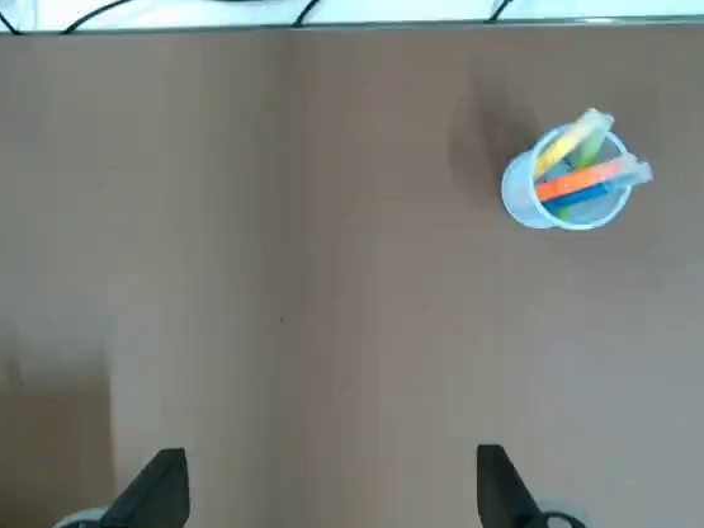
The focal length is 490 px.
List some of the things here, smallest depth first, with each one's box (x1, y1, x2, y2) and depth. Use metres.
- yellow marker: [534, 109, 613, 179]; 0.387 m
- green marker: [572, 114, 614, 170]; 0.421 m
- orange marker: [535, 154, 637, 202]; 0.431 m
- light blue cup: [501, 124, 632, 231]; 0.467 m

